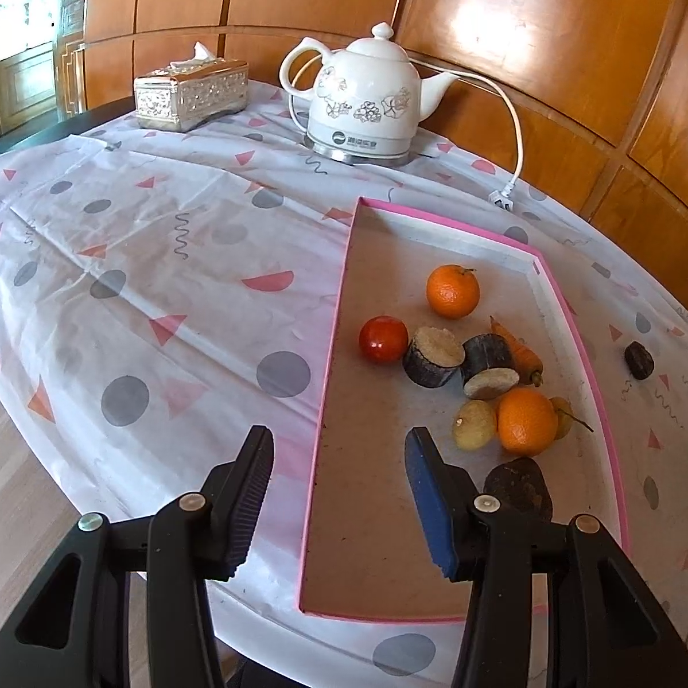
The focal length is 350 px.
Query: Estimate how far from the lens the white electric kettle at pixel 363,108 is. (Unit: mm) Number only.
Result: 356
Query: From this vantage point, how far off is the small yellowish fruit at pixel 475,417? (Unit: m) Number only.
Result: 0.175
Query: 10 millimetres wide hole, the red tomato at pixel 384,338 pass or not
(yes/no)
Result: No.
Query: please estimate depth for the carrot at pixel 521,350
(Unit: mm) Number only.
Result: 220
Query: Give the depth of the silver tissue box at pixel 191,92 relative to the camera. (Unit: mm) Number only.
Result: 396
